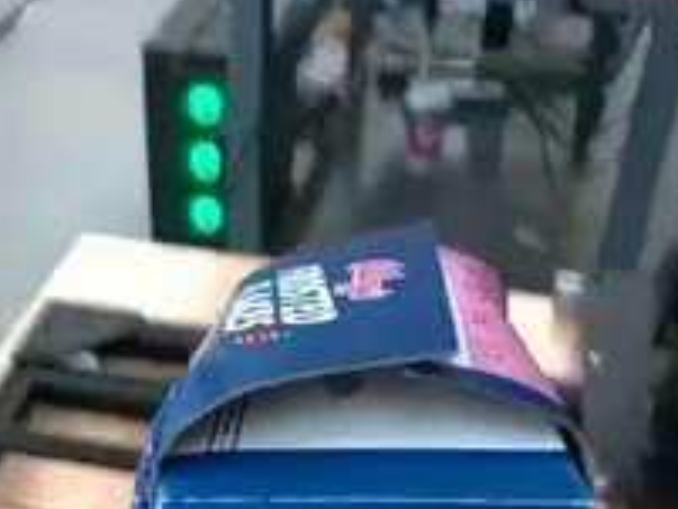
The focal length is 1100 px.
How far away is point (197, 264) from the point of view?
74.7cm

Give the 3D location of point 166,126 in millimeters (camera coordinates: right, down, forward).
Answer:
(-335, -241, 2134)

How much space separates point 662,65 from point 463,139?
88.2cm

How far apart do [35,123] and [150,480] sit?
2995 millimetres

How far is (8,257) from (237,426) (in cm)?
237.9

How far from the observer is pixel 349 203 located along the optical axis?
2.409 m

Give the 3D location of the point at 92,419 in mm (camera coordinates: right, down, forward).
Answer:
(-140, 94, 603)

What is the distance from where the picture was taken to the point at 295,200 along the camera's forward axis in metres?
2.335

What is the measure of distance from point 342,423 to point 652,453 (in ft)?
1.694

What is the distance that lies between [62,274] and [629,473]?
1.268ft

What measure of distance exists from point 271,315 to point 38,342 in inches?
21.92

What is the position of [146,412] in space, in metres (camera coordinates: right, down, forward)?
(-0.108, 0.089, 0.601)

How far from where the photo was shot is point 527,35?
10.007ft

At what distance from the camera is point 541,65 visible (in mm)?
2719

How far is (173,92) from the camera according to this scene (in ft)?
6.886

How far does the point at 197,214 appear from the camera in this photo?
2.185 meters

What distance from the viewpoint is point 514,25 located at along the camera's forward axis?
3.048m

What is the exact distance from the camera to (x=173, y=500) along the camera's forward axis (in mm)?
78
